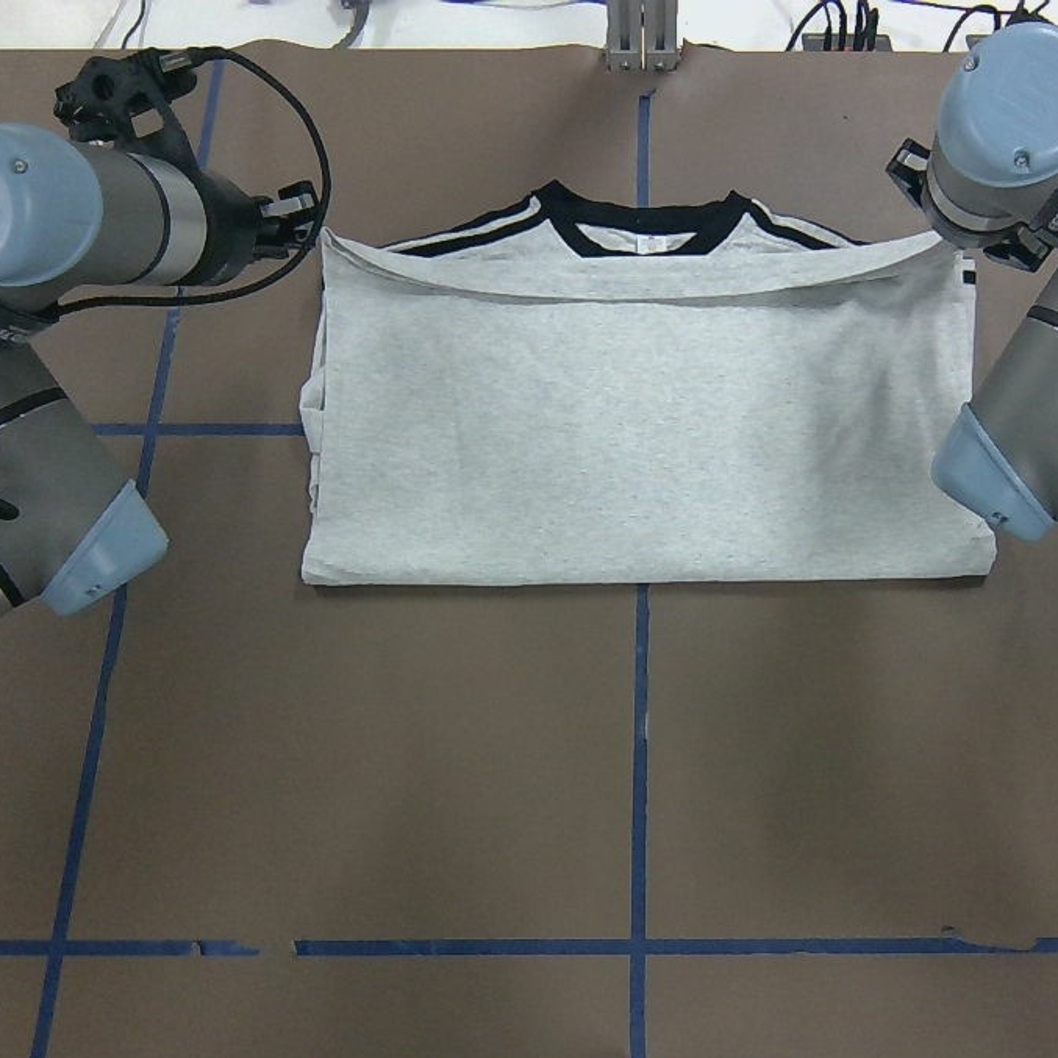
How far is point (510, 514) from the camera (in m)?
0.864
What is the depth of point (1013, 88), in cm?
53.6
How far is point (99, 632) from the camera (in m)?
0.828
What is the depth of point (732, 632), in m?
0.840
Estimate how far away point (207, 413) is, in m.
0.898
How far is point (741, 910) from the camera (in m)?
0.765
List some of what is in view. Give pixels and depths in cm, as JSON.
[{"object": "aluminium frame post", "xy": [641, 35], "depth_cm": 99.1}]
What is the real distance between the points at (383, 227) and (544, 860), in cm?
56.9
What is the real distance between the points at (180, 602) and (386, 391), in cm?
22.9
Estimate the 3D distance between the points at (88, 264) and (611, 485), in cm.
41.1
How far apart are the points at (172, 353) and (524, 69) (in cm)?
41.8
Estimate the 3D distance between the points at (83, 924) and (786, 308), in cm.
71.3
